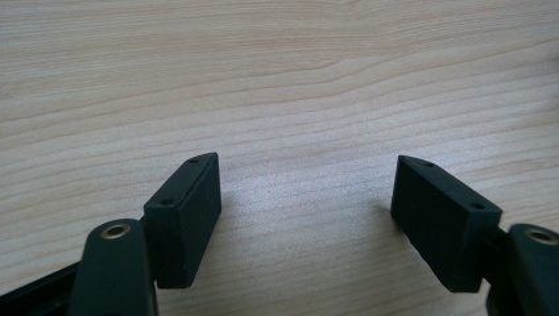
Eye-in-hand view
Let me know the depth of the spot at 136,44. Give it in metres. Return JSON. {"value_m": 0.151}
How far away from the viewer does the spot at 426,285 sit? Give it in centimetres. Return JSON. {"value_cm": 9.6}
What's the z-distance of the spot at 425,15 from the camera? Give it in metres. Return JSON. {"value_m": 0.166}
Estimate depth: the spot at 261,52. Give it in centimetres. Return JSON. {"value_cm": 14.9}
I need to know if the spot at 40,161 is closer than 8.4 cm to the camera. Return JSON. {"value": false}
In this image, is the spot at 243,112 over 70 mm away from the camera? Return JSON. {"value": true}
